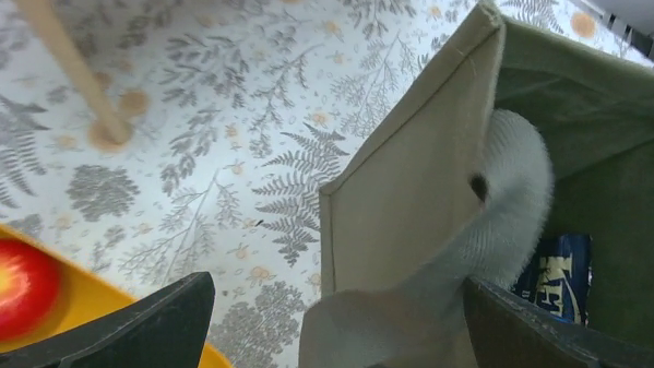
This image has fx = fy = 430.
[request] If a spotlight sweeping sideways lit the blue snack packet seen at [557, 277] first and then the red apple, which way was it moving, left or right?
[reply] left
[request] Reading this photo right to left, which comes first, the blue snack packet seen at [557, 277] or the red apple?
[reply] the blue snack packet
